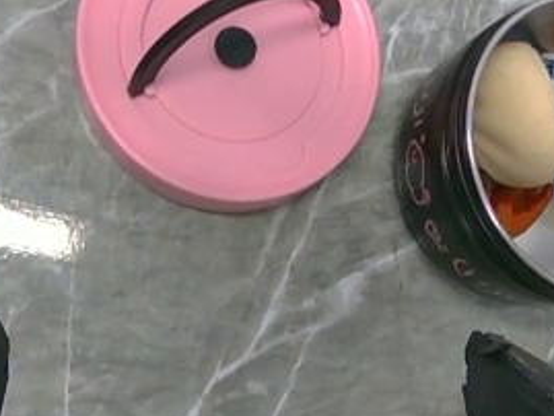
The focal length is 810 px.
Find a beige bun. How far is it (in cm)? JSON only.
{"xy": [517, 114], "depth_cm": 30.1}
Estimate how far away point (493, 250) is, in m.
0.292
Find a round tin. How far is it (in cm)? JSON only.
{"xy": [443, 194], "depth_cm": 30.2}
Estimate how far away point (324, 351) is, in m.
0.330
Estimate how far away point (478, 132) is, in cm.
31.4
